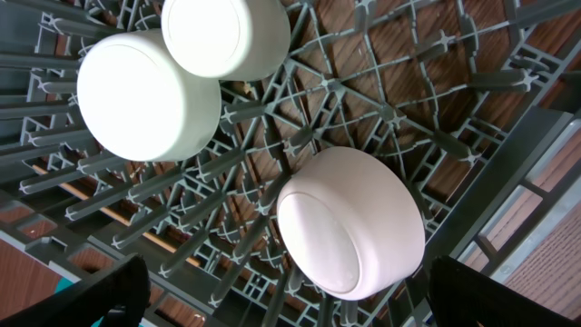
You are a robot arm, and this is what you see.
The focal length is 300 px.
- the white bowl at (351, 225) distance from viewpoint: 18.3 cm
- the white bowl at (351, 225) lateral side vs the fingertips: Right
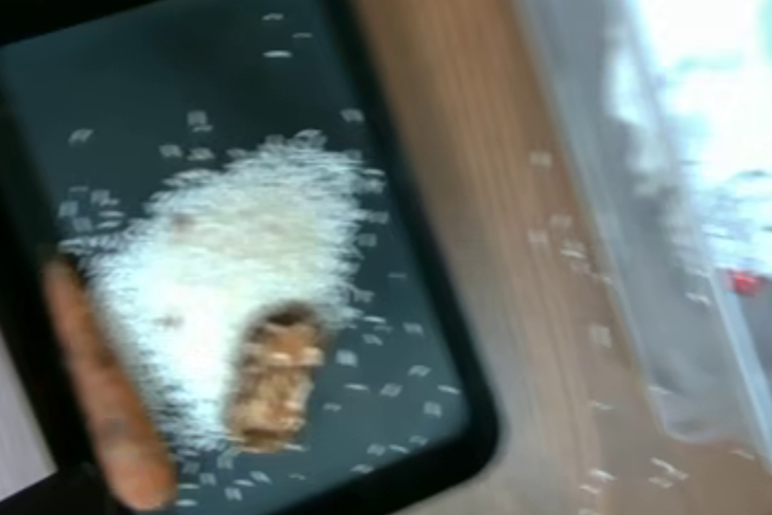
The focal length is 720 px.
- the black tray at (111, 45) distance from viewpoint: 33.2 cm
- the black tray lateral side vs the fingertips: Left
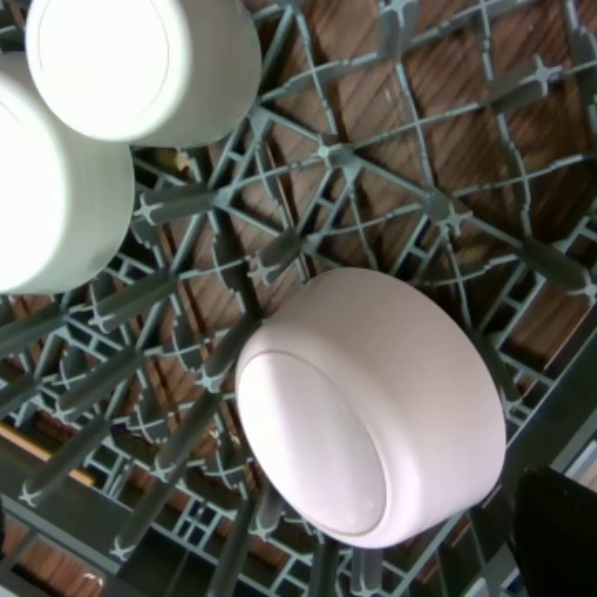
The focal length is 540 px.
- the white bowl at (4, 191) distance from viewpoint: 22.1 cm
- the white bowl at (4, 191) lateral side vs the fingertips: Left
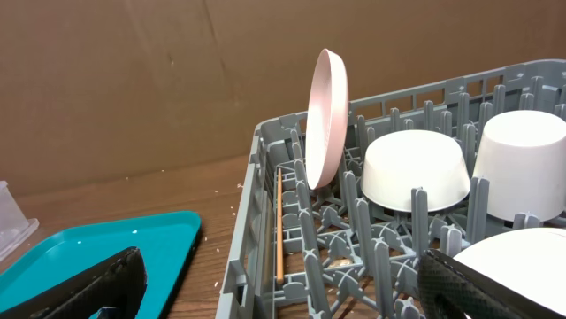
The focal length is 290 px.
- the white bowl at (413, 159) distance from viewpoint: 29.2 cm
- the pink bowl at (334, 97) lateral side vs the fingertips: Right
